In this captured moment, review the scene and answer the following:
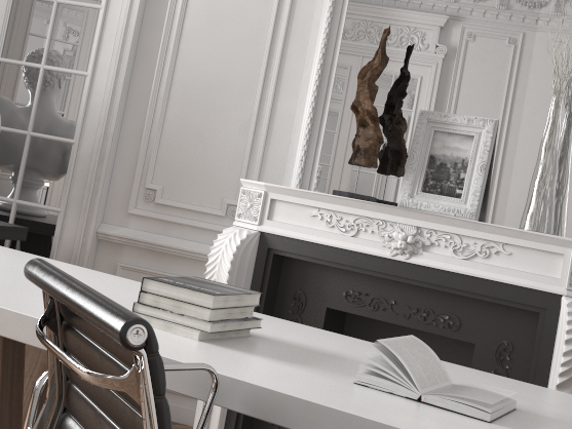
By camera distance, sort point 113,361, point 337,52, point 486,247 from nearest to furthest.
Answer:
point 113,361 → point 486,247 → point 337,52

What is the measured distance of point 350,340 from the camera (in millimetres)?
2507

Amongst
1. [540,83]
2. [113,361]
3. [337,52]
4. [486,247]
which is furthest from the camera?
[337,52]

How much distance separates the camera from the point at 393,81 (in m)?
3.96

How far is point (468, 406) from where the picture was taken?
179 centimetres

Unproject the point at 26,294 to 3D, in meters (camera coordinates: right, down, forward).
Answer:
(-0.63, 0.19, 2.18)

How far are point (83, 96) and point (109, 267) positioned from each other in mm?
824

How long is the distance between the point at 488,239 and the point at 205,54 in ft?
5.44

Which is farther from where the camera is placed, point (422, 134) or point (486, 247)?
point (422, 134)

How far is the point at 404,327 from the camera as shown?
387 cm

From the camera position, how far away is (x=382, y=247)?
11.6 feet

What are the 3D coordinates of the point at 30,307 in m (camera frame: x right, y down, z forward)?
(-0.57, 0.21, 2.01)

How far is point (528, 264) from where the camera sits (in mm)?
3324

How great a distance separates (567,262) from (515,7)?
3.75 feet

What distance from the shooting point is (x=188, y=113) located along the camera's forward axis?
14.0 feet

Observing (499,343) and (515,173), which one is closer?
(499,343)

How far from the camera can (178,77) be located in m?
4.28

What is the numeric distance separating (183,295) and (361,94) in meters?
1.93

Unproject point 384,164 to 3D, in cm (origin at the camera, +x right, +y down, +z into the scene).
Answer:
(43, -22, 395)

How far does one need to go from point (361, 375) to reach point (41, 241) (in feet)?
9.10

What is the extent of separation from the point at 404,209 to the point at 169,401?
4.96ft

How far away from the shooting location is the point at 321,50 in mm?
4059
